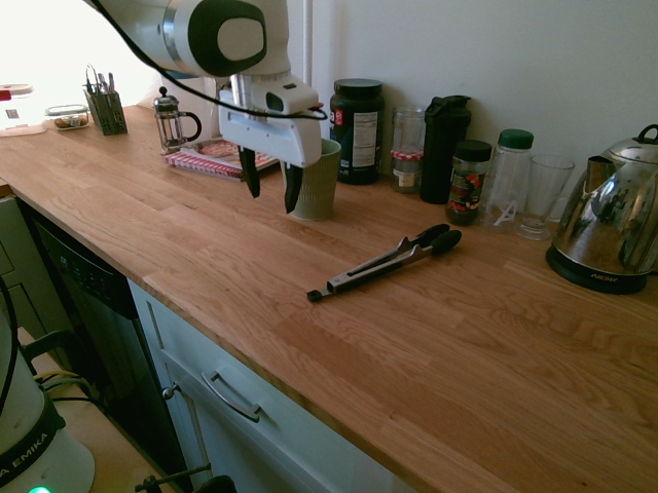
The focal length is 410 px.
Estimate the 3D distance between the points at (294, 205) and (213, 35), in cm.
29.3
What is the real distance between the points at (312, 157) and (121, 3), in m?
0.294
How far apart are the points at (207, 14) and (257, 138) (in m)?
0.206
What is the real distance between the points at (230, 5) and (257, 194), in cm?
32.6
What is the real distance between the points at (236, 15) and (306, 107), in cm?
14.5
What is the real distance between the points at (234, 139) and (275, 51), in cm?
17.1
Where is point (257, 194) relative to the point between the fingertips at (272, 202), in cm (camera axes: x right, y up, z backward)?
-3.1, 1.7, -2.0
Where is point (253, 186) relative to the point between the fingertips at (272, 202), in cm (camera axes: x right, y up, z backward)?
-3.5, 3.0, -0.5
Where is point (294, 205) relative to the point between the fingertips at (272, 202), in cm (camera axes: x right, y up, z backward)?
4.0, -0.8, 2.7
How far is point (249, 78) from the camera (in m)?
0.557
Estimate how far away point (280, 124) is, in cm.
59.2
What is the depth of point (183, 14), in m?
0.454
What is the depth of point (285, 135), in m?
0.594
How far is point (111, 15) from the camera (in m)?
0.483
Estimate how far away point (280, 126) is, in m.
0.594
